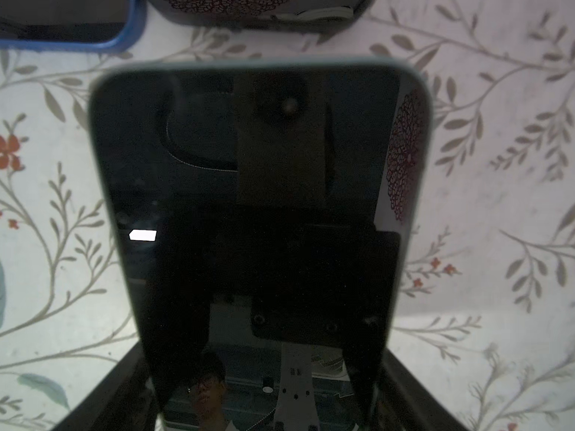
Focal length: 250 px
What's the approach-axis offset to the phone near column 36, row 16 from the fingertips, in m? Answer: 0.030 m
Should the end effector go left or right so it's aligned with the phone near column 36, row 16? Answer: Left
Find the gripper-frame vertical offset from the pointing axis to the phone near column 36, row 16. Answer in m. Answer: Up: 0.102 m
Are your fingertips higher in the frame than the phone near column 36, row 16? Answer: No
